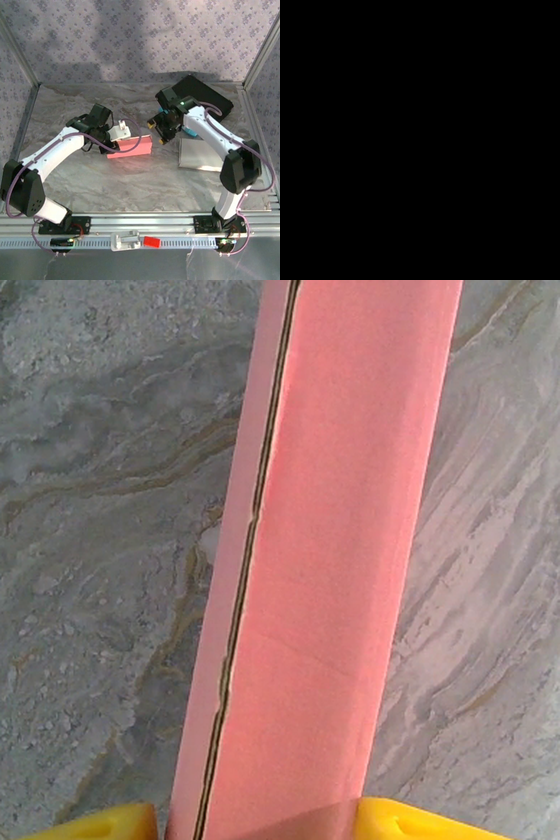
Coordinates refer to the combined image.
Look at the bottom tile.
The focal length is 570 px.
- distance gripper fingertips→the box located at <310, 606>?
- 40 millimetres
